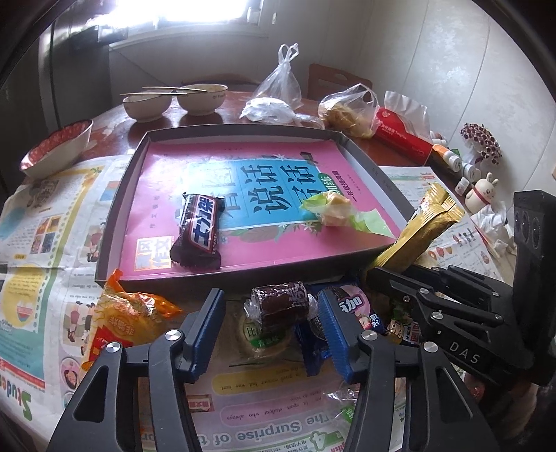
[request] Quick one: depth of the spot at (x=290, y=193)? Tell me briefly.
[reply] 23.0cm or so.
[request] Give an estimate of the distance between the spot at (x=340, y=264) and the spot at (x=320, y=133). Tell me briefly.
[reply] Somewhere around 24.4cm.
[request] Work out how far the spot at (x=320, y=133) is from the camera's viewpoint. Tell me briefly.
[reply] 31.0cm from the camera.
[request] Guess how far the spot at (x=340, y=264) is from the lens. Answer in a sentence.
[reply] The depth is 15.5cm.
